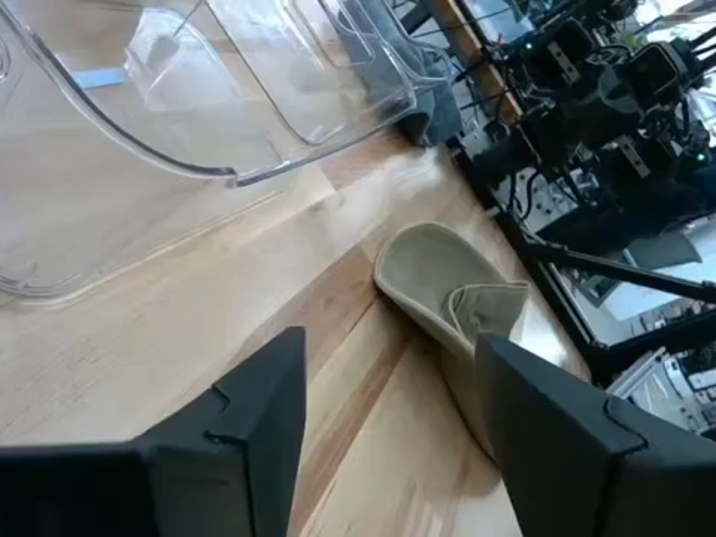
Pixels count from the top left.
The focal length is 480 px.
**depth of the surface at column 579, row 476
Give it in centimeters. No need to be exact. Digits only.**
7

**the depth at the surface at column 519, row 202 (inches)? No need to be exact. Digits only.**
31

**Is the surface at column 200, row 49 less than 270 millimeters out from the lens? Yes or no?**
no

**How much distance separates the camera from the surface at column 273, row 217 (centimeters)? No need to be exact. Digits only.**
33

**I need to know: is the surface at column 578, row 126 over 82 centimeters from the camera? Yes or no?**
no

